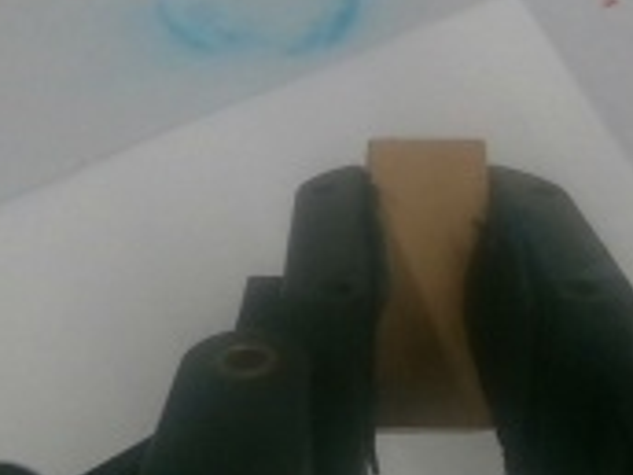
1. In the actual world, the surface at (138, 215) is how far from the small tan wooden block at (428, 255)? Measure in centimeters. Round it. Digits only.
8
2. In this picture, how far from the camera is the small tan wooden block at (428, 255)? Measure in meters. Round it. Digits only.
0.10
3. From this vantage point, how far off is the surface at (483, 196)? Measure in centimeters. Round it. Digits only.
10
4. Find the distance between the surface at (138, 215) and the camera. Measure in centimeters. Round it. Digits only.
17
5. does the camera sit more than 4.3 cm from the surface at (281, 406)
yes
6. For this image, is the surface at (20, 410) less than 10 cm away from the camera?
no
